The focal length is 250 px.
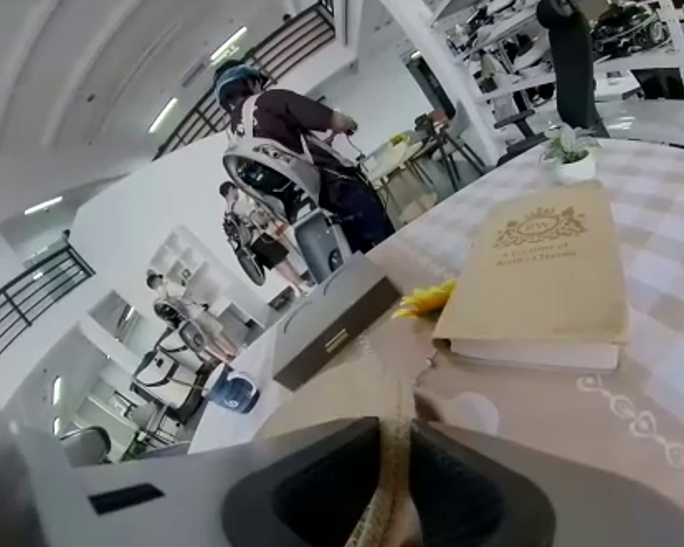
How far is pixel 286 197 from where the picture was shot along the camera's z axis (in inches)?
50.20

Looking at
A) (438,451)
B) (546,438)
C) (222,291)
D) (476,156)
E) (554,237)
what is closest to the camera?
(438,451)

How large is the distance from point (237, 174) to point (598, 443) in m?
1.313

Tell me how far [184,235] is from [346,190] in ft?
10.824

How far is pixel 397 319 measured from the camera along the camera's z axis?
33.9 cm

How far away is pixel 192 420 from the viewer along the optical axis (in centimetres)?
311.7

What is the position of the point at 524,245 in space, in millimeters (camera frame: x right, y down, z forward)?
(175, -31, 202)

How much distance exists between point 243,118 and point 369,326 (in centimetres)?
109.4

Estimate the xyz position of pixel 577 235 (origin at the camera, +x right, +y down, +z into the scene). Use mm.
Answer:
(203, -40, 160)

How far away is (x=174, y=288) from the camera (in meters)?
3.264

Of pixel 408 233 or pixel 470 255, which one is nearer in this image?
pixel 470 255

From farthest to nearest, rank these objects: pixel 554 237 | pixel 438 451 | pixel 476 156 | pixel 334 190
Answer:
pixel 476 156
pixel 334 190
pixel 554 237
pixel 438 451

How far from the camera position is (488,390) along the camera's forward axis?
17.0cm

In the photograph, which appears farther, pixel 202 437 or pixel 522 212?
pixel 202 437

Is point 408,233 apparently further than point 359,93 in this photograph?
No

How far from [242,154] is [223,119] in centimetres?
442.1

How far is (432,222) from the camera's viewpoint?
50.2cm

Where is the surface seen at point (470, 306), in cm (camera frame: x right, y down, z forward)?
(11.3, 2.8, 20.1)

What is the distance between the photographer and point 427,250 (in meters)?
0.426

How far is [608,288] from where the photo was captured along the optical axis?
110 millimetres

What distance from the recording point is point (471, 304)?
0.200 meters

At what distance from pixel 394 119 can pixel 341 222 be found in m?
4.836

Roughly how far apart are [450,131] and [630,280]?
2.468 m
